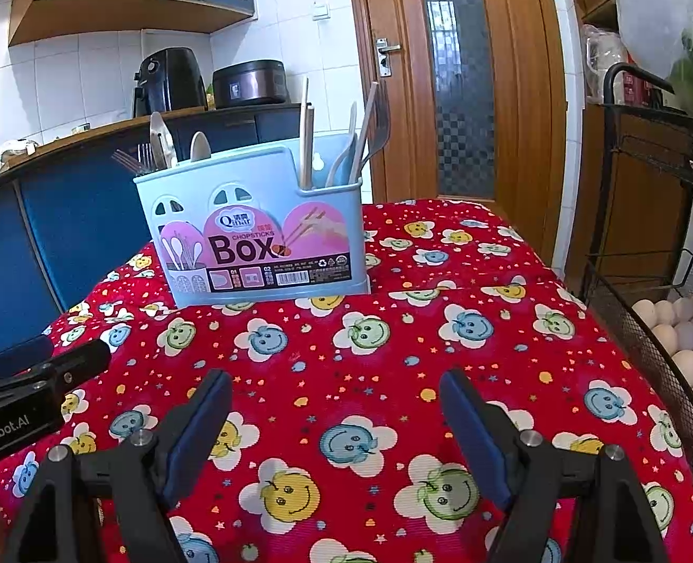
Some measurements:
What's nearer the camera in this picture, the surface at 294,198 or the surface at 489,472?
The surface at 489,472.
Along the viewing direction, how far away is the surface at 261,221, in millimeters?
235 mm.
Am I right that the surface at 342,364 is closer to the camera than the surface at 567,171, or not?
Yes.
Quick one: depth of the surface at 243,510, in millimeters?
119 mm.
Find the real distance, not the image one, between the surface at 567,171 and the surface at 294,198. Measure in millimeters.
1367 mm.
